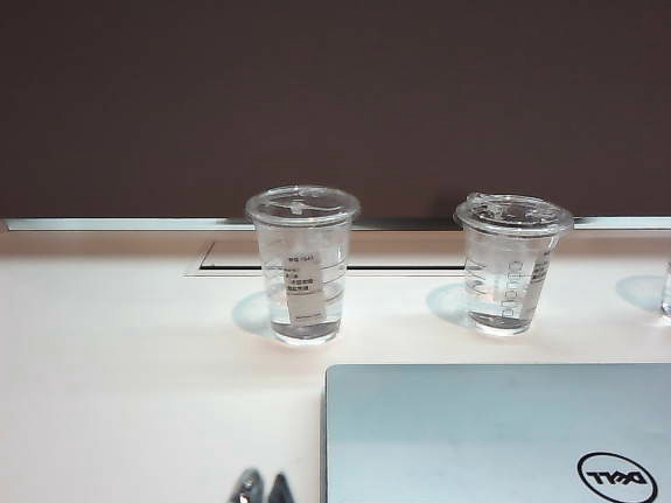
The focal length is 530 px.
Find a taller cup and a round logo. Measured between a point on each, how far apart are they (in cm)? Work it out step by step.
Taller cup: pixel (301, 221), depth ≈ 41.1 cm
Round logo: pixel (615, 477), depth ≈ 29.9 cm
Offset across the image ≈ 23.9 cm
Depth offset = 41.1 - 29.9 = 11.2 cm
Straight-line distance = √(offset across the image² + depth offset²) = √(23.9² + 11.2²) = 26.4 cm
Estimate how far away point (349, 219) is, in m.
0.43
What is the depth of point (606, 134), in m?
0.66
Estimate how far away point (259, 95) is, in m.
0.66
